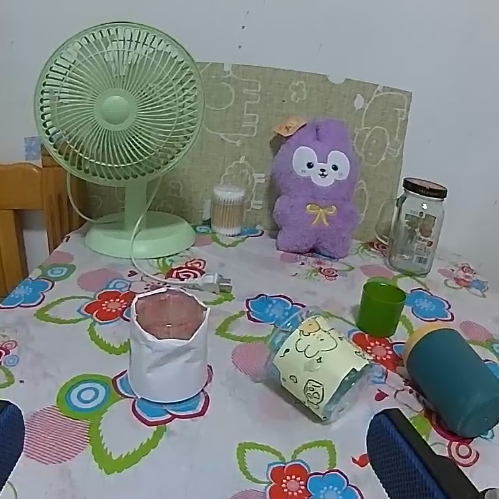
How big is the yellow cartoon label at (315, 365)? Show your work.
True span ≈ 6.1 cm
Edge pixels: (292, 393), (342, 334)
Apparent span = sqrt((342 - 292)^2 + (393 - 334)^2) = 77 px
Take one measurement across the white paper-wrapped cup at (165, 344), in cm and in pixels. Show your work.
True span ≈ 5.9 cm
Edge pixels: (129, 344), (206, 346)
Apparent span = sqrt((206 - 129)^2 + (346 - 344)^2) = 77 px
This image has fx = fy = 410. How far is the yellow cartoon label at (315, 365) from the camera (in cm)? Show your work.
Distance from the camera = focal length * true span / apparent span = 410 * 6.1 / 77 = 32.5 cm
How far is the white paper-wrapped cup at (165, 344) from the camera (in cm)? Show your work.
Distance from the camera = focal length * true span / apparent span = 410 * 5.9 / 77 = 31.4 cm
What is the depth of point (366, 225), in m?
0.699
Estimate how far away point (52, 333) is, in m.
0.412
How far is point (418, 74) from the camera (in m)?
0.568
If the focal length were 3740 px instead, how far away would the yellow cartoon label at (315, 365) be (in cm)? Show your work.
Distance from the camera = focal length * true span / apparent span = 3740 * 6.1 / 77 = 296.3 cm
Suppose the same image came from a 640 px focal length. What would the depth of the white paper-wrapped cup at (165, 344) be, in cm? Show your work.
Distance from the camera = focal length * true span / apparent span = 640 * 5.9 / 77 = 49.0 cm
